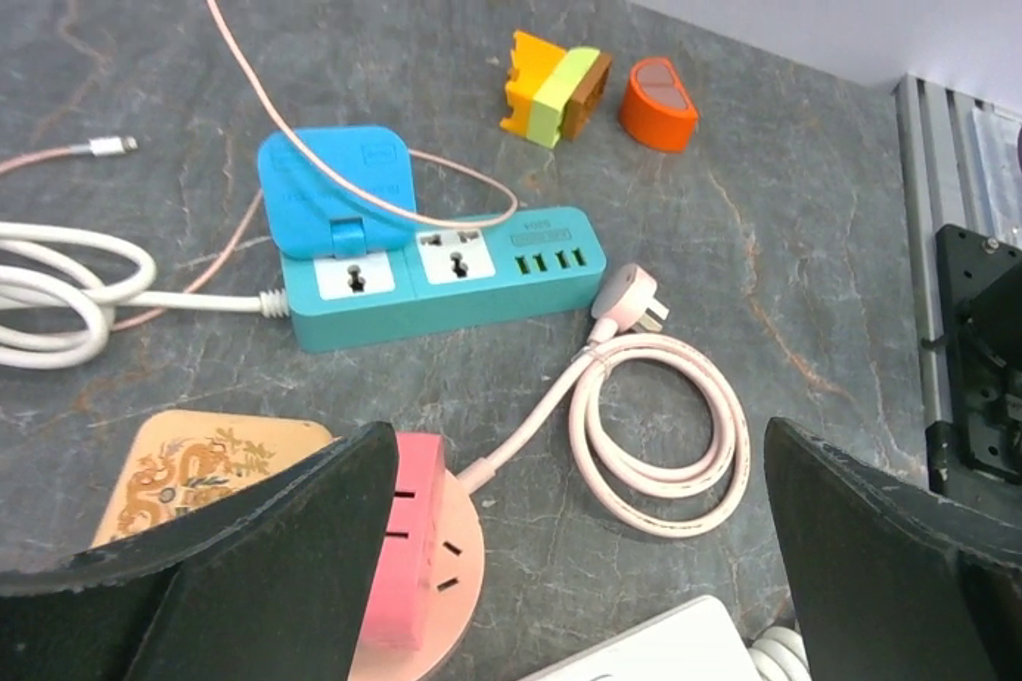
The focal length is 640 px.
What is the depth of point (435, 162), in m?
0.393
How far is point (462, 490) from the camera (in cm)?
25.6
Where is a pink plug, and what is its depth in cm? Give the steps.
Pixel: (395, 612)
Edge pixels: (389, 646), (428, 434)
Apparent size = sqrt((428 - 389)^2 + (646 - 434)^2) = 216 px
Real size ≈ 6.4 cm
Depth = focal length * real size / apparent size = 640 * 6.4 / 216 = 19.0 cm
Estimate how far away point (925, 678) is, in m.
0.079
